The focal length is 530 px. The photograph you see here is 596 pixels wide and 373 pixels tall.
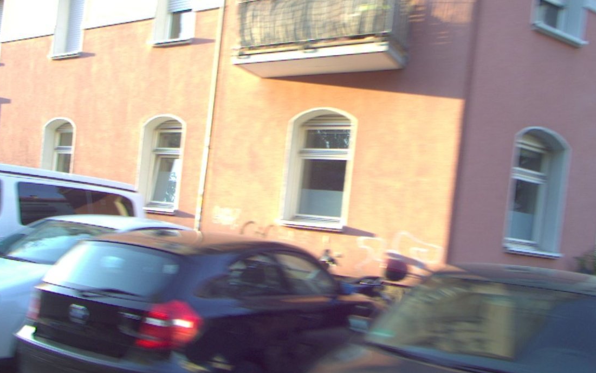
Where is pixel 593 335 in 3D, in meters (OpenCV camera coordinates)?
(1.63, 0.80, 2.91)

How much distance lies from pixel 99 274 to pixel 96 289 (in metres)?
0.16

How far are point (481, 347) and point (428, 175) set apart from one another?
19.0 feet

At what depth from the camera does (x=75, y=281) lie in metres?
3.53

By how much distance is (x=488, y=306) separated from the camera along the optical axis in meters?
3.01

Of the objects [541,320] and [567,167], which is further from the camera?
[567,167]

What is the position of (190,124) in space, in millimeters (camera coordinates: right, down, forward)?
(-2232, -1224, 11323)

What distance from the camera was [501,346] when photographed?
276cm

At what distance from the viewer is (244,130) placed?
10.4m

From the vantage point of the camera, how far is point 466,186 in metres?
8.23

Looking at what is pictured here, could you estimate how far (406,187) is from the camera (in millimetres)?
8529

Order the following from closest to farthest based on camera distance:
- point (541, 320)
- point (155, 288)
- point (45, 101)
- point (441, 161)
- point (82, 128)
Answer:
point (541, 320)
point (155, 288)
point (441, 161)
point (82, 128)
point (45, 101)

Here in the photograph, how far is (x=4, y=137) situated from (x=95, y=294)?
13.7 metres

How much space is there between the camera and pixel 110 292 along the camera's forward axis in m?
3.30

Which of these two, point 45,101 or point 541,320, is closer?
point 541,320

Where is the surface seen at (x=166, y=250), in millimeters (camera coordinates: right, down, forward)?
(-873, 409, 3502)

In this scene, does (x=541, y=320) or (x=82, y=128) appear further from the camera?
(x=82, y=128)

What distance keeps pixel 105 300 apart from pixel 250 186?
6852 mm

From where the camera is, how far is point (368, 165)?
29.3ft

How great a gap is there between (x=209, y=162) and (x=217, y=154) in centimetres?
35

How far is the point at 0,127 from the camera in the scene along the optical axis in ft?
49.4

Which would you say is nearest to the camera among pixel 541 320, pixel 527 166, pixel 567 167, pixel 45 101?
pixel 541 320

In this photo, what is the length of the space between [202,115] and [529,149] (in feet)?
20.6
